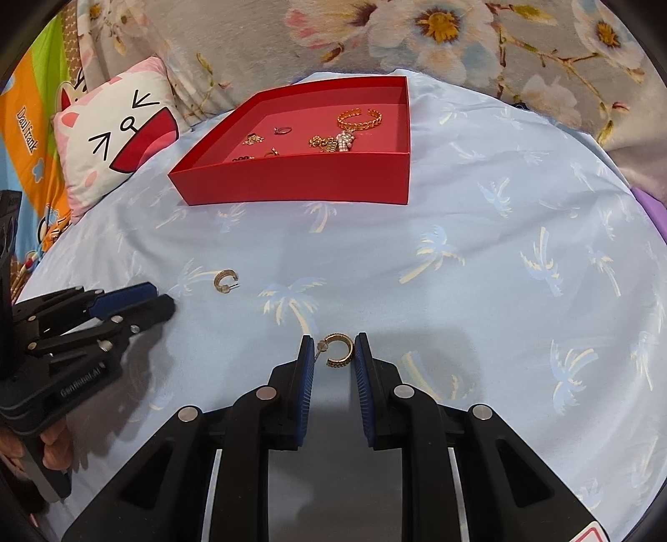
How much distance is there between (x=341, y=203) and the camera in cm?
20.9

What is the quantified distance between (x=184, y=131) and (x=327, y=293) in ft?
1.967

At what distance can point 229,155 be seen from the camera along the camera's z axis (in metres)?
0.305

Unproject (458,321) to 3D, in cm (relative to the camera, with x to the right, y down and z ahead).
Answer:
(6.7, 2.2, 12.8)

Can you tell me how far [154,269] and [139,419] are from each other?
0.134 meters

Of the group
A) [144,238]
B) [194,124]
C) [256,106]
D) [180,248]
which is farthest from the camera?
[194,124]

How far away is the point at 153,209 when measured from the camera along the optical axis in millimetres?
273

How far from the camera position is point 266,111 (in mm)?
362

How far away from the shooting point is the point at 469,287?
0.139 meters

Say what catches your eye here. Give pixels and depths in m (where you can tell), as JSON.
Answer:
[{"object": "pale blue cloth", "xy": [480, 234], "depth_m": 0.168}, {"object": "cartoon-face cushion", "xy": [121, 142]}]

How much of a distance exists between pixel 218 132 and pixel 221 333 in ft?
0.912

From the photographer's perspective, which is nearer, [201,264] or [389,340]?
[389,340]

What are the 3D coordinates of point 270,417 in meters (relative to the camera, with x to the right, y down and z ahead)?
(-0.020, 0.043, 0.071)

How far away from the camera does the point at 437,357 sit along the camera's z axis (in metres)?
0.118

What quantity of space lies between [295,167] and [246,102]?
249mm

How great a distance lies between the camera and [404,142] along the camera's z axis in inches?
9.82

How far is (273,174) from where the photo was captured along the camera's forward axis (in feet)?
0.649

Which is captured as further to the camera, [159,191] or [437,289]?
[159,191]
